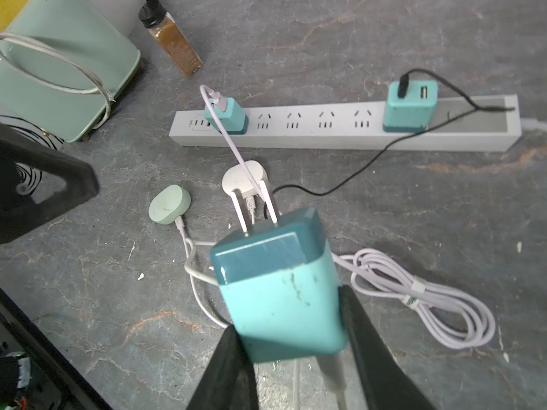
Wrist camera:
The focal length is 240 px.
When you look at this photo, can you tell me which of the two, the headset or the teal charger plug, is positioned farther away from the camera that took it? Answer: The headset.
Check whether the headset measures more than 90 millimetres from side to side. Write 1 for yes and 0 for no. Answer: 0
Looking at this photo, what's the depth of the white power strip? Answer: Roughly 306 millimetres.
